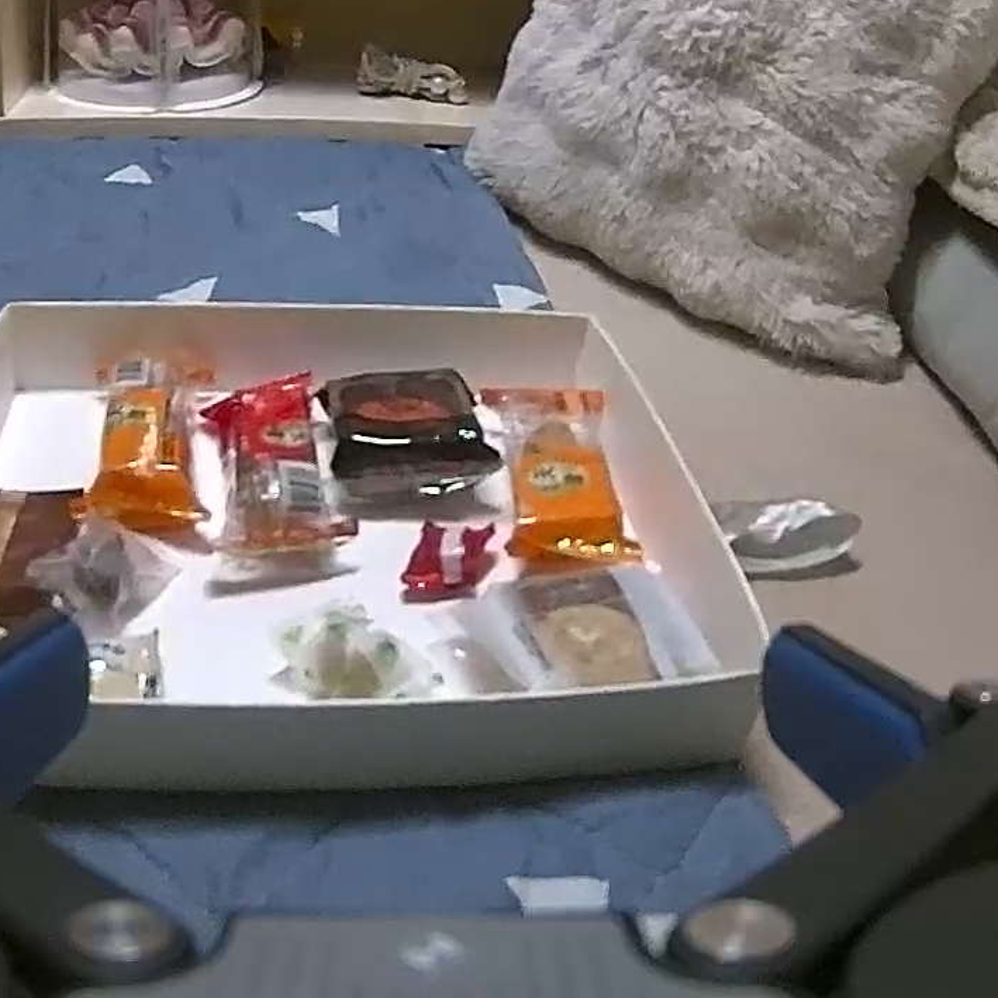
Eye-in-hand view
Question: From what you can see, is the dark tray pack seen at <407, 441> too wide to fit between fingers opened to 3 centimeters? (Y/N)
Answer: Y

Question: The shallow white box seen at <641, 425> is where the red pack seen at <278, 475> has to end up. Which way does it move, left or right?
Answer: Right

Question: In camera depth, does carrying the fluffy white cushion seen at <739, 66> to the red pack seen at <278, 475> take it farther from the lens or closer to the lens?
Answer: Closer

Question: quick one: does the shallow white box seen at <641, 425> move right or left to get to the dark tray pack seen at <407, 441>?
Answer: Left

Question: how far and which way, in camera directions (left/right, up/down, forward/back), is the shallow white box seen at <641, 425> from the crumpled white wrapper seen at <784, 528>? (in cm)
Answer: Left: 8.0 centimeters / up: 5.4 centimeters / back: 1.6 centimeters

